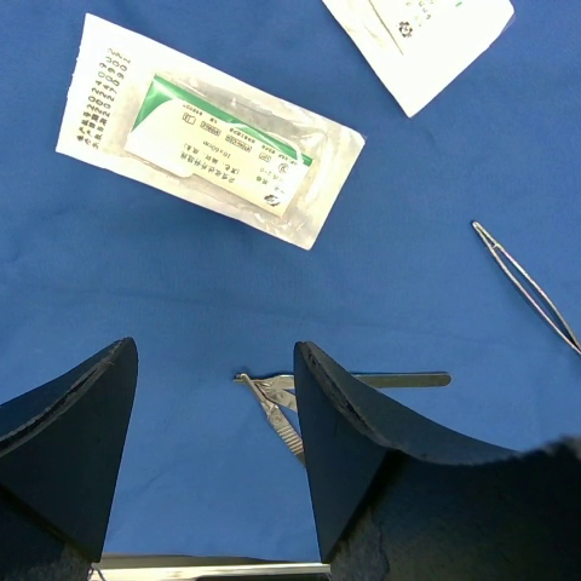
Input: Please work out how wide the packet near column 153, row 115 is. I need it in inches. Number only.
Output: 2.2
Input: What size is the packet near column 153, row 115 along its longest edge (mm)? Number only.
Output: 129
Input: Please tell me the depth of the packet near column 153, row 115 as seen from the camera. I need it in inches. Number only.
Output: 8.3
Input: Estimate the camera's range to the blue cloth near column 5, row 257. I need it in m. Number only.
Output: 0.236
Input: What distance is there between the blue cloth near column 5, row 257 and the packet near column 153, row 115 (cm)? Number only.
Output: 10.2
